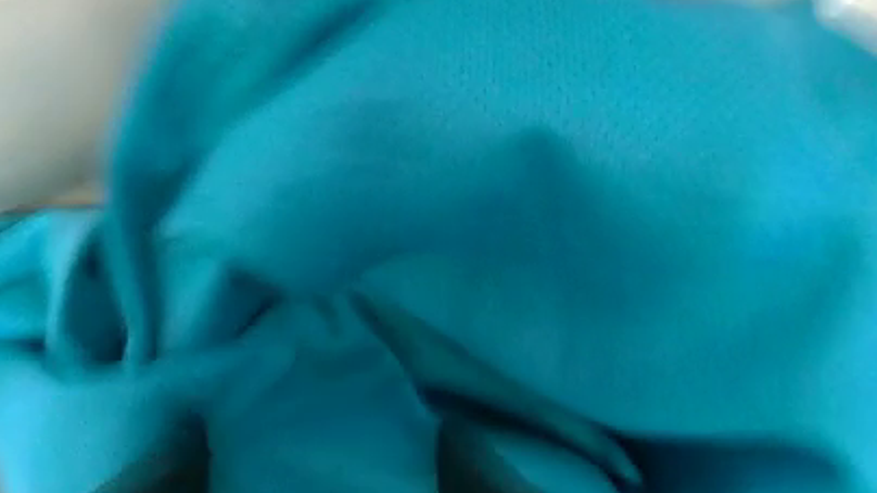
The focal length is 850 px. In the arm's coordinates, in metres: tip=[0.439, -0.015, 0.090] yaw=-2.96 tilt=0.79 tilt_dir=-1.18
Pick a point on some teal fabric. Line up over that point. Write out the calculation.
Teal fabric: pixel (582, 211)
Where the gripper would land: (322, 443)
Gap right in the image ≈ 0.042 m
Gap up in the image ≈ 0.040 m
Image right, in the arm's axes = (cos(yaw), sin(yaw)) = (cos(-2.96), sin(-2.96)) = (-0.984, -0.181)
Image up, in the arm's axes = (-sin(yaw), cos(yaw)) = (0.181, -0.984)
Move = gap right * image right + gap up * image up = 0.042 * (-0.984, -0.181) + 0.040 * (0.181, -0.984) = (-0.034, -0.047) m
Goal = tip + move = (0.439, -0.015) + (-0.034, -0.047) = (0.405, -0.062) m
Distance to move = sqrt((-0.034)^2 + (-0.047)^2) = 0.058 m
Lined up to begin with (within 0.02 m)? 0.058 >= 0.02, so no
